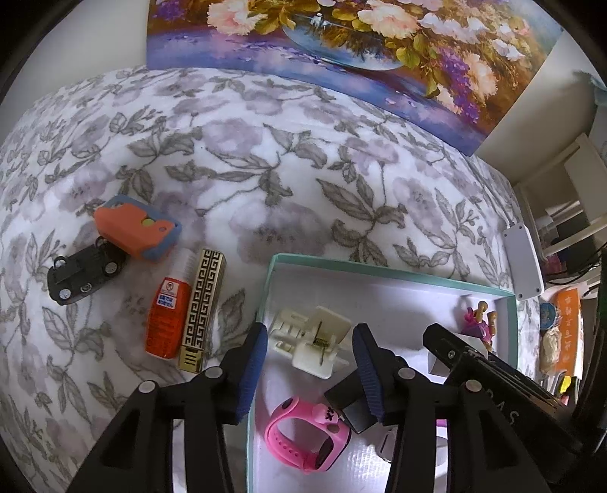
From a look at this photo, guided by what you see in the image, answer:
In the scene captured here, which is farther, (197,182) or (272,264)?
(197,182)

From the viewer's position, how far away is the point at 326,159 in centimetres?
21.3

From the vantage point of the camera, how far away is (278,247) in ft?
0.577

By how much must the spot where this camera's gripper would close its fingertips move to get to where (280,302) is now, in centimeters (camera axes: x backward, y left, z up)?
(-3.2, 1.8, 1.0)

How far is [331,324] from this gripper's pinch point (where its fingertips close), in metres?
0.016

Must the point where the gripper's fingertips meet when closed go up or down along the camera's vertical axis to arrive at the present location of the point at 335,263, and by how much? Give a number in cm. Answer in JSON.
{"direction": "up", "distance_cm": 3.7}

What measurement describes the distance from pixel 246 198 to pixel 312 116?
14.2 centimetres

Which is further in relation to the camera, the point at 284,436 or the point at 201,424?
the point at 284,436

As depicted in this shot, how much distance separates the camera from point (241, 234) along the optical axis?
17.1 centimetres

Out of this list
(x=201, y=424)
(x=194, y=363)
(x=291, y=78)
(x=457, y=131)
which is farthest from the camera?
(x=457, y=131)

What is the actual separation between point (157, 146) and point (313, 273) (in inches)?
7.41

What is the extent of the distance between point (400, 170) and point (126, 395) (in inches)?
13.42

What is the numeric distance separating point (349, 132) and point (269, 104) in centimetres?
10.0

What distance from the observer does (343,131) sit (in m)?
0.237

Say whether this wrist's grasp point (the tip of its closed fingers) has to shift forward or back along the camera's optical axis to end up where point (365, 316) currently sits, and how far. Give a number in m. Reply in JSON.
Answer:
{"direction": "forward", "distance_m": 0.045}

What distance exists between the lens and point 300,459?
0.119m

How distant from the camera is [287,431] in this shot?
135 mm

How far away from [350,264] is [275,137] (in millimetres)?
142

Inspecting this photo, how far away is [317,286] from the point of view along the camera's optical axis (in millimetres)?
172

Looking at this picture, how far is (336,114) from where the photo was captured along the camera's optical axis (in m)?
0.246

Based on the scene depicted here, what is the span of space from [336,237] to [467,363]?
0.445 feet

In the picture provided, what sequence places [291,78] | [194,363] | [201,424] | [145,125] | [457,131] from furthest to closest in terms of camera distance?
[457,131], [291,78], [145,125], [194,363], [201,424]

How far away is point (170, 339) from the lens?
0.122m

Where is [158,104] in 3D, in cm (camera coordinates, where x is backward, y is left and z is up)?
(-19.1, 18.5, 20.1)

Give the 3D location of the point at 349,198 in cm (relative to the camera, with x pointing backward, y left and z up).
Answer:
(-20.7, -3.9, 6.3)

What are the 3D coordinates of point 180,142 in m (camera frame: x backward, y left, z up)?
(-0.174, 0.121, 0.118)
